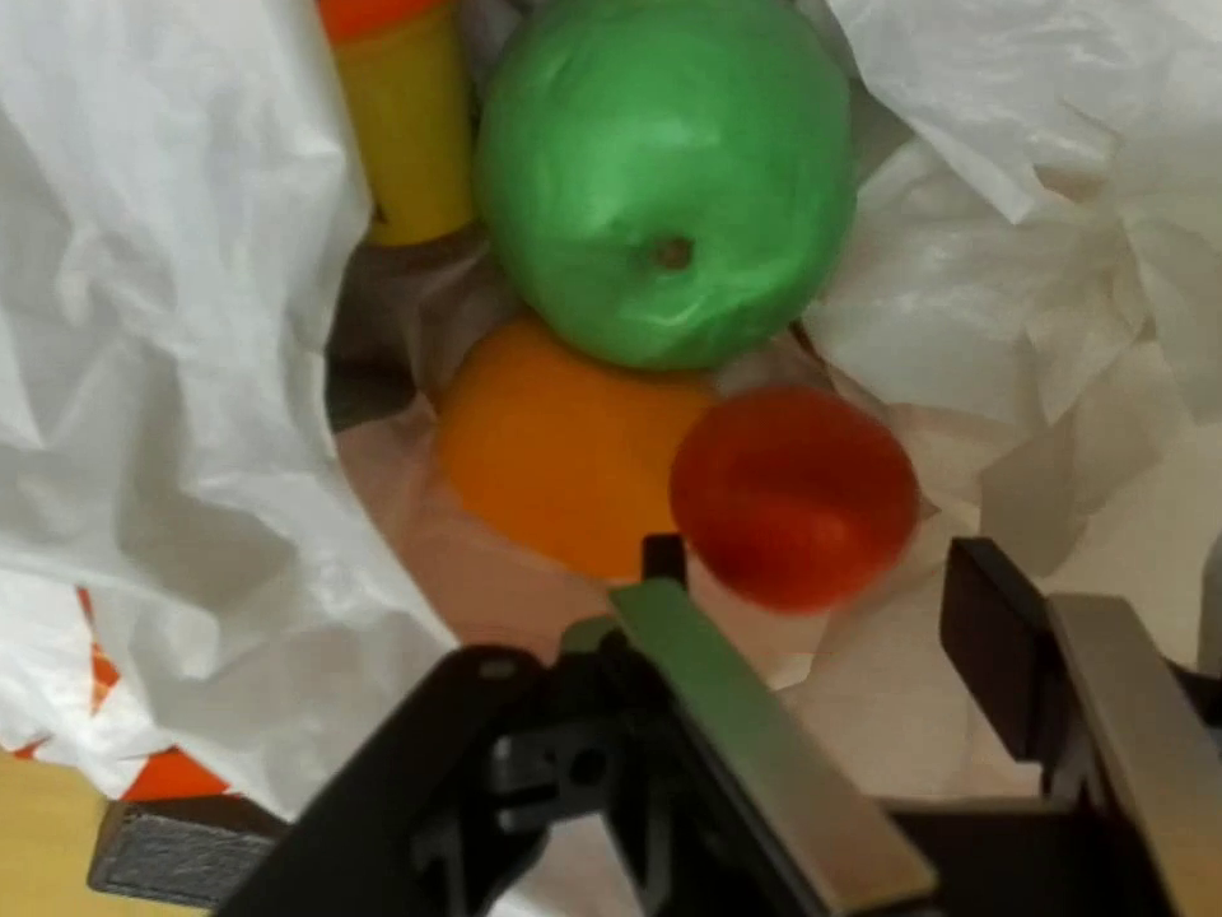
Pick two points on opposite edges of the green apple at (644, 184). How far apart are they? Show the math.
Real span ≈ 7.4 cm
Opposite edges: (477, 184), (853, 184)
Span in pixels = 853 - 477 = 376 px
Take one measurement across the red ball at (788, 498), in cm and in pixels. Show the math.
Real span ≈ 4.0 cm
Opposite edges: (714, 574), (869, 418)
Span in pixels = √((869 - 714)² + (574 - 418)²) = 220 px
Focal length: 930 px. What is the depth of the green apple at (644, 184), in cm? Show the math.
Depth = focal length · real span / span in pixels = 930 · 7.4 / 376 = 18.3 cm
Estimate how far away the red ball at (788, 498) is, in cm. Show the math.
Depth = focal length · real span / span in pixels = 930 · 4.0 / 220 = 16.9 cm
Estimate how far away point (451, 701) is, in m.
0.11
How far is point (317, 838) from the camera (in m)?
0.09
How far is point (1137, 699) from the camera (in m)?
0.11
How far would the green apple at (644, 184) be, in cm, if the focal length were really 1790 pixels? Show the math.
Depth = focal length · real span / span in pixels = 1790 · 7.4 / 376 = 35.2 cm
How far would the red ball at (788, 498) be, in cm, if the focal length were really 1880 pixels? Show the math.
Depth = focal length · real span / span in pixels = 1880 · 4.0 / 220 = 34.2 cm
